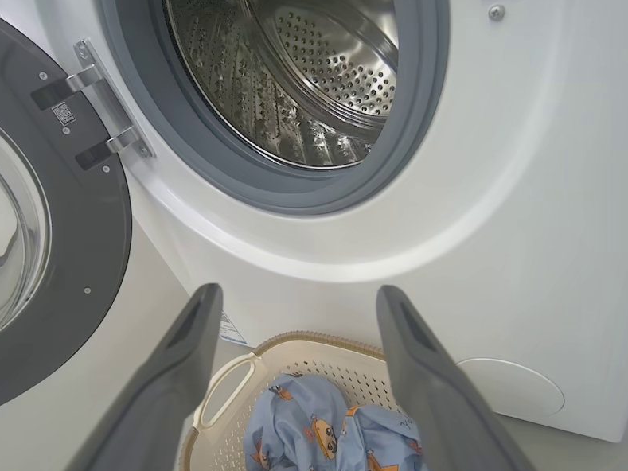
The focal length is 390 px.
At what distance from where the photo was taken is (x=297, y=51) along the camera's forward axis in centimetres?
70.0

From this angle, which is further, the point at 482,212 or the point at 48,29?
the point at 48,29

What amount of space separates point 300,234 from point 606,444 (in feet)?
1.32

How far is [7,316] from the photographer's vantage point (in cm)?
40.4

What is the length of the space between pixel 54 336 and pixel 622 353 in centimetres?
57.3

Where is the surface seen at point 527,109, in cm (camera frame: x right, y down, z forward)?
(13.4, -7.9, 26.1)

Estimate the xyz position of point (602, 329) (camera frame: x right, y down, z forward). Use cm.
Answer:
(22.9, 7.5, 31.7)

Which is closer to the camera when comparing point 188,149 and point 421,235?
point 421,235

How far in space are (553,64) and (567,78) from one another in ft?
0.04

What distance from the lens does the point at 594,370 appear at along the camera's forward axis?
0.35 m

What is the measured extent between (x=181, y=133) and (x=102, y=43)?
11.7 centimetres

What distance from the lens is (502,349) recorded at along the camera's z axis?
381 mm

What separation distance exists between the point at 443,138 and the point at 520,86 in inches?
2.36

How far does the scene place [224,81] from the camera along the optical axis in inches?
25.30

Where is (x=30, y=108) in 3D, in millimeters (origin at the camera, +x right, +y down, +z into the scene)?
(-290, -131, 386)

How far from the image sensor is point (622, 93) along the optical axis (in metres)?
0.22

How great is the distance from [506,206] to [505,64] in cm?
9.4

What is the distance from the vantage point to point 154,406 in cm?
6.8

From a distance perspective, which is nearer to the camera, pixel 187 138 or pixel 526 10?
pixel 526 10

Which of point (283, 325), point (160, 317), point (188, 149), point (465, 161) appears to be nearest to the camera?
point (465, 161)

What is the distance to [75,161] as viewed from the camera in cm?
42.1

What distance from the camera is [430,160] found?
319 millimetres

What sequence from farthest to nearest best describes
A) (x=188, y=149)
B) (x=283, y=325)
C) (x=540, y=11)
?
(x=283, y=325) → (x=188, y=149) → (x=540, y=11)
